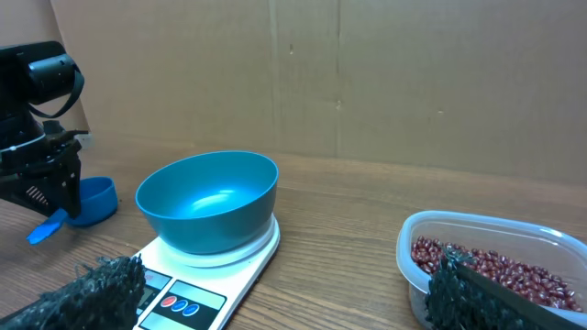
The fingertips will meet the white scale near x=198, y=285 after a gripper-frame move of 9.8cm to the left, 17.4cm down and 15.7cm forward.
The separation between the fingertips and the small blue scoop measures 44.5cm.
